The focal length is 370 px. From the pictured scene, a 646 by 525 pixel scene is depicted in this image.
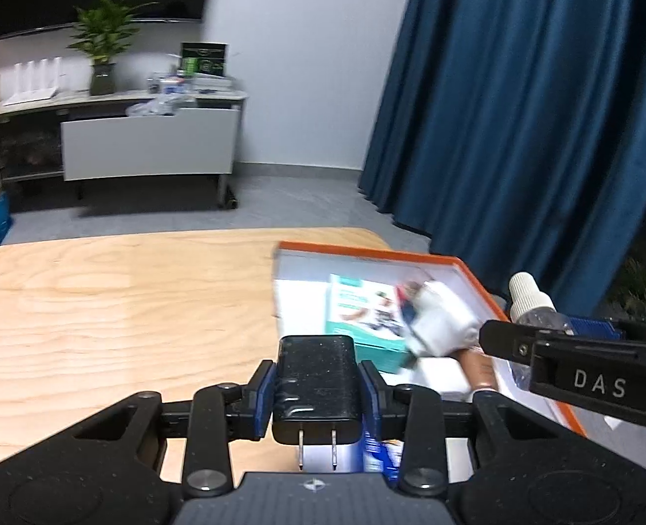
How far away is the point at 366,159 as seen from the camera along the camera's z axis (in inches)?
72.02

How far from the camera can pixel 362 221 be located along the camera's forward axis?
160.9 centimetres

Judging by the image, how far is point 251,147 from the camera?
5.656ft

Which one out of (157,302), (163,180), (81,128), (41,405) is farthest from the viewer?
(163,180)

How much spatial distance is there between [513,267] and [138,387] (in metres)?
1.266

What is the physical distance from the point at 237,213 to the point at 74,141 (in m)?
0.699

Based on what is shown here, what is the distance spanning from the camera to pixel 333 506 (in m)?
0.051

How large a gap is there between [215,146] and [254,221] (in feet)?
1.111

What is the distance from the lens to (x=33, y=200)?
1.207m

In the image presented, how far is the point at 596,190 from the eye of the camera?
85.6 cm

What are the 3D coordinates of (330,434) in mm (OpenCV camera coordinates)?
(3, 62, 124)

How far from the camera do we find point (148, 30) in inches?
47.64

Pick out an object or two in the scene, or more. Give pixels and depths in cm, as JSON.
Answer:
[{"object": "black charger", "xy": [319, 372], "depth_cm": 14.2}]

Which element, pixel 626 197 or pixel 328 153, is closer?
pixel 626 197

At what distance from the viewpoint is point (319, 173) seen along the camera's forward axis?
1920 millimetres

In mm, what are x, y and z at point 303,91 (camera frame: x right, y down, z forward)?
(-89, -821, 1635)

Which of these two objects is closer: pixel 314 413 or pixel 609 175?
pixel 314 413

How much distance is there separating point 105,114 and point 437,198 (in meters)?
1.356
